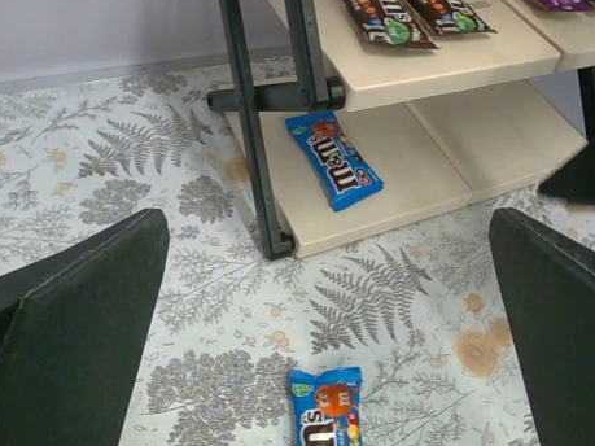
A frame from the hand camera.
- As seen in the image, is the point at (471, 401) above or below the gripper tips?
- Below.
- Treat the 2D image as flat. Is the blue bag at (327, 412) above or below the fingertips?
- Below.
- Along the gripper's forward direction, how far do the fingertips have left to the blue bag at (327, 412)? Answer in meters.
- About 0.040 meters.
